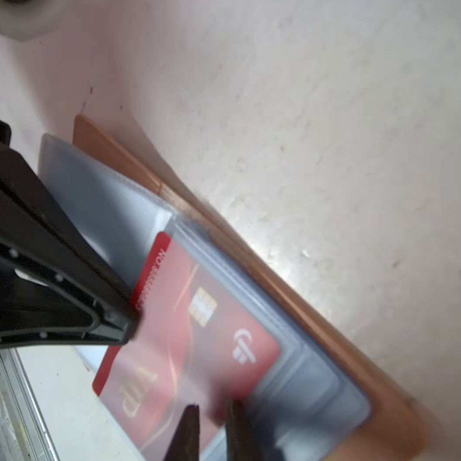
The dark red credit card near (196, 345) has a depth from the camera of 10 centimetres.
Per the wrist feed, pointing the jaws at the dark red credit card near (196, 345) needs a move up.
